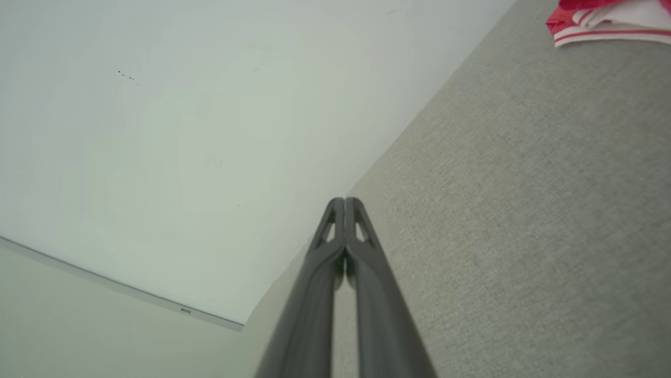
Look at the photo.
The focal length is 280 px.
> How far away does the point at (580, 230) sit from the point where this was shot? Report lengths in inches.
6 inches.
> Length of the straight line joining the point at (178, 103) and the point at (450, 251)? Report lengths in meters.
0.66 meters.
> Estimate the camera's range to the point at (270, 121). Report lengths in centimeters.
65 centimeters.
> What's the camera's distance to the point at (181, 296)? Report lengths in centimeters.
107 centimeters.
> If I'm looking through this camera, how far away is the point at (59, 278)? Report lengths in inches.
38 inches.
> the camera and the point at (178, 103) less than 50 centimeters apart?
No.
